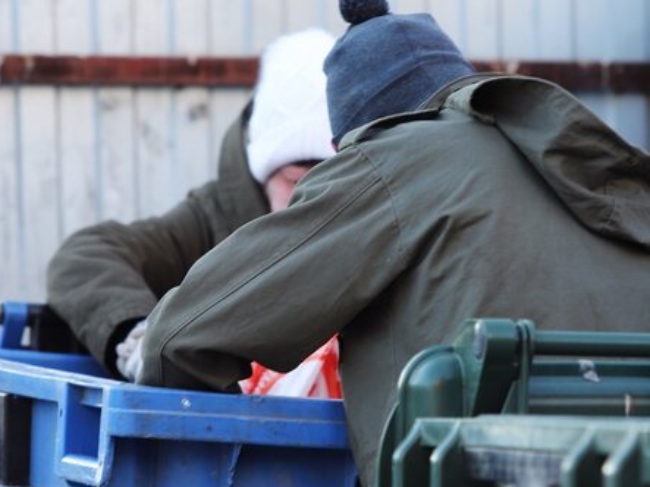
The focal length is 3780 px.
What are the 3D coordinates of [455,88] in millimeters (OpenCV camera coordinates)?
(233, -277, 6754)

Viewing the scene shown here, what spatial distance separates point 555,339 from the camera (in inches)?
219

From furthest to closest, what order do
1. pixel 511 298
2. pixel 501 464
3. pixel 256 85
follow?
pixel 256 85 > pixel 511 298 > pixel 501 464

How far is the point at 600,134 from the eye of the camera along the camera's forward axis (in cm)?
612

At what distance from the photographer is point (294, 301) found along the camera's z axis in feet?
20.1

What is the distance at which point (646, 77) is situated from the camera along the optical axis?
1123cm

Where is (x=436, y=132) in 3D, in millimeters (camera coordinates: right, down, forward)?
(187, -186, 6353)

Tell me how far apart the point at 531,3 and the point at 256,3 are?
2.76 ft

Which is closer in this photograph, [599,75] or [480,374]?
[480,374]

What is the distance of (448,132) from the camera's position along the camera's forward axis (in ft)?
20.9

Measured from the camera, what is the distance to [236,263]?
622 centimetres

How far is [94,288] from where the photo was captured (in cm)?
923

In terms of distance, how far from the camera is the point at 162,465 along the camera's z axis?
625 cm

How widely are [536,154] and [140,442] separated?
0.80m

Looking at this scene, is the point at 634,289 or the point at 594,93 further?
the point at 594,93

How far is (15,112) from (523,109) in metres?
4.68

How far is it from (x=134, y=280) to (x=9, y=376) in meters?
2.32

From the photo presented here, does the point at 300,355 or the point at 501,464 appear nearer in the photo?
the point at 501,464

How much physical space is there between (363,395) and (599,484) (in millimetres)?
1726

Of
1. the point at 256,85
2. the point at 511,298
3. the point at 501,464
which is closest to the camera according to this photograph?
the point at 501,464

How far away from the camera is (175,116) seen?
10.9m

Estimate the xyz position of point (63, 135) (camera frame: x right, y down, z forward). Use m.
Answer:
(-0.75, -0.31, 10.87)

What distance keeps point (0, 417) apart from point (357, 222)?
1.14m
